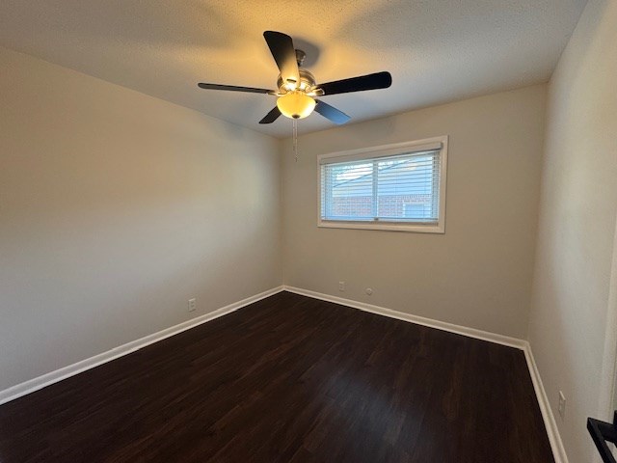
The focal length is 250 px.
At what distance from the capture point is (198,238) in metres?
2.91

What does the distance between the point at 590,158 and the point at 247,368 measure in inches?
102

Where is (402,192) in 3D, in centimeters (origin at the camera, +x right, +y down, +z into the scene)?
(113, -47, 298)

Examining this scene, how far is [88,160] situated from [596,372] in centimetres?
340

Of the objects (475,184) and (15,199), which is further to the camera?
(475,184)

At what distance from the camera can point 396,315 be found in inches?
119

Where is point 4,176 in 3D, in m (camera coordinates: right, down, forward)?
(-2.09, -0.38, 1.70)

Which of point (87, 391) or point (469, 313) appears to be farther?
point (469, 313)

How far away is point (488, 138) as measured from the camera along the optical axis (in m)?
2.41

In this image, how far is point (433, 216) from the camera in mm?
2770

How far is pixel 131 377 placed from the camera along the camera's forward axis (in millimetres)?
1994

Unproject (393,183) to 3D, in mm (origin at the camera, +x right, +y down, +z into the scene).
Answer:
(1049, -587, 3035)

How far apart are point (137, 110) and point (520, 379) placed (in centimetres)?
404

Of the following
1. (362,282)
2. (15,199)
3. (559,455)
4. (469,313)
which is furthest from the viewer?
(362,282)

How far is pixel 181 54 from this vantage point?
1.78 meters

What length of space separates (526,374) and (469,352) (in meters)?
0.41

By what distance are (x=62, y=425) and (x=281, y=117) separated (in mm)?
3227

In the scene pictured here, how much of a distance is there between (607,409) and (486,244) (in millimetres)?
1792

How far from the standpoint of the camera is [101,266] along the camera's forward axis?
217 cm

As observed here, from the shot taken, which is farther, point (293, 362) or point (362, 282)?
point (362, 282)

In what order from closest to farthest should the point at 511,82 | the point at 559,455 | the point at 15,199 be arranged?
the point at 559,455, the point at 15,199, the point at 511,82

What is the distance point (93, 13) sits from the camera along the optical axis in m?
1.42

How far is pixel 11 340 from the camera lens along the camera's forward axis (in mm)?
1763
